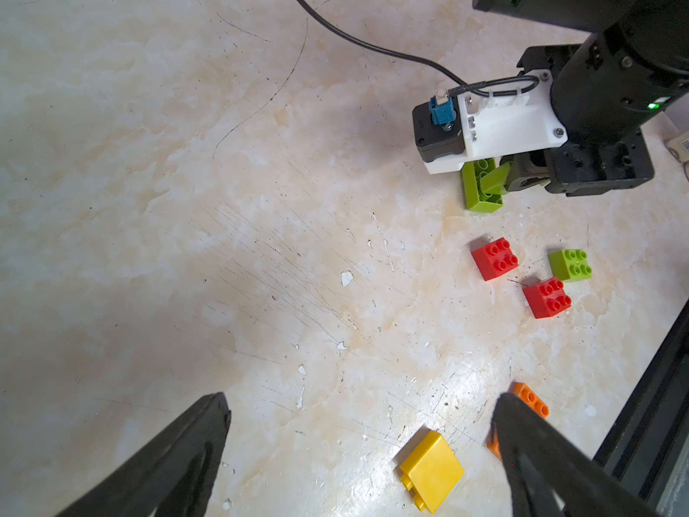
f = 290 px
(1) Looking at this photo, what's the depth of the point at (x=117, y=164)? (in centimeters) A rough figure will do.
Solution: 24 cm
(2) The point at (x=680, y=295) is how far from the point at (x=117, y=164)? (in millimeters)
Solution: 645 mm
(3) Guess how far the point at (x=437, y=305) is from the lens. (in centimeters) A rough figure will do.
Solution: 27 cm
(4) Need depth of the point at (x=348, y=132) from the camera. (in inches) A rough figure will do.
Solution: 12 in
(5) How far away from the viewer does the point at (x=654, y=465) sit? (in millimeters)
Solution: 280 mm
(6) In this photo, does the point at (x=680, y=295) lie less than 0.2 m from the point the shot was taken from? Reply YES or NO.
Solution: NO
